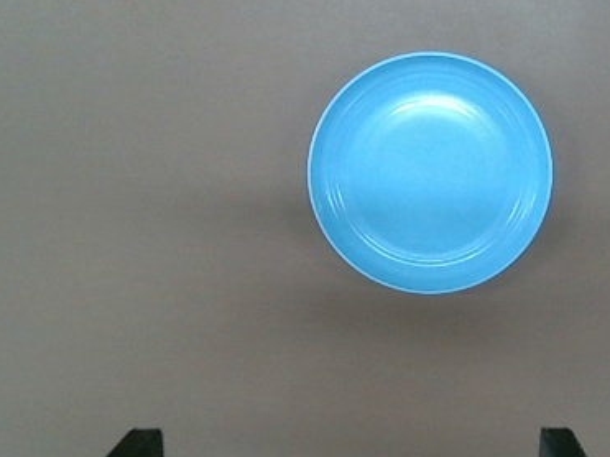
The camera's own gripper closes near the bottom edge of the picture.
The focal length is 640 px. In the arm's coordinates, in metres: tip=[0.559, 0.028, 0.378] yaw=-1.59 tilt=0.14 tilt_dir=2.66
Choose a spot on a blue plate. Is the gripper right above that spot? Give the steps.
Blue plate: at (429, 173)
Spot straight below the gripper: (409, 179)
Gap right in the image ≈ 0.018 m
Gap up in the image ≈ 0.004 m
Image right, in the arm's axes = (cos(yaw), sin(yaw)) = (cos(-1.59), sin(-1.59)) = (-0.019, -1.000)
Image up, in the arm's axes = (-sin(yaw), cos(yaw)) = (1.000, -0.019)
Move = gap right * image right + gap up * image up = 0.018 * (-0.019, -1.000) + 0.004 * (1.000, -0.019) = (0.004, -0.018) m
Goal = tip + move = (0.559, 0.028) + (0.004, -0.018) = (0.563, 0.010) m
Length of the move = sqrt(0.004^2 + (-0.018)^2) = 0.018 m
Lined up (within 0.02 m)? 0.018 < 0.02, so yes
